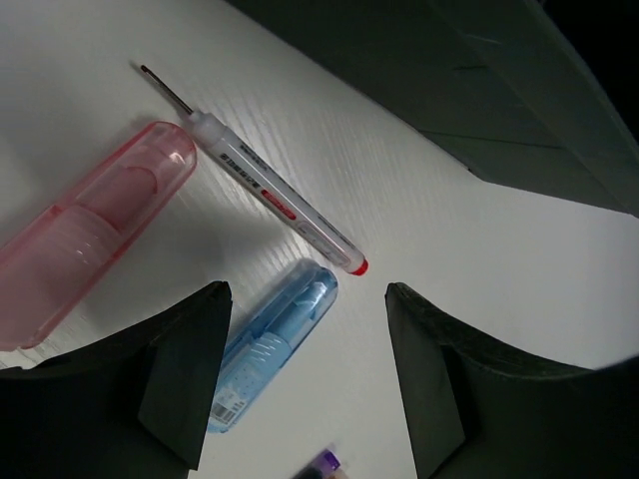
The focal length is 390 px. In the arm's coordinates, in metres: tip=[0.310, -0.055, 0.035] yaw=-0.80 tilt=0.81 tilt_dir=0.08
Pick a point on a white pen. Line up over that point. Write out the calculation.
White pen: pixel (241, 162)
Spot straight below the gripper: (275, 267)
Gap right in the picture ≈ -0.016 m
Gap up in the picture ≈ 0.046 m
Picture right, in the arm's axes = (cos(yaw), sin(yaw)) = (cos(-0.80), sin(-0.80)) = (0.697, -0.717)
Picture up, in the arm's axes = (-sin(yaw), cos(yaw)) = (0.717, 0.697)
Move = gap right × picture right + gap up × picture up = -0.016 × (0.697, -0.717) + 0.046 × (0.717, 0.697) = (0.022, 0.044) m
Target = tip + move = (0.310, -0.055) + (0.022, 0.044) = (0.332, -0.011) m
Distance to move = √(0.022² + 0.044²) = 0.049 m
Already lined up (within 0.02 m)? 0.049 ≥ 0.02, so no
